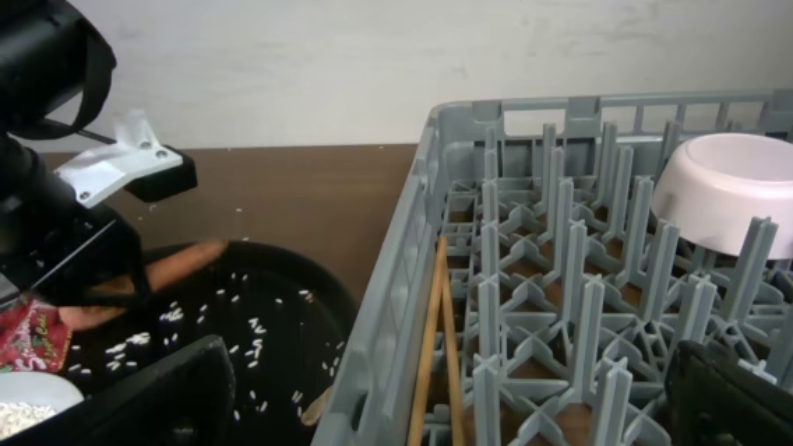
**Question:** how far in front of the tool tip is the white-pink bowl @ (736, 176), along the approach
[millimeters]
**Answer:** 209 millimeters.

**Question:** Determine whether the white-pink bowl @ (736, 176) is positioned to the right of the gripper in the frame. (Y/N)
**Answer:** Y.

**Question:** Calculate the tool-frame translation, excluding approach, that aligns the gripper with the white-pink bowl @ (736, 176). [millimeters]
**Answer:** Right 195 millimeters and down 42 millimeters.

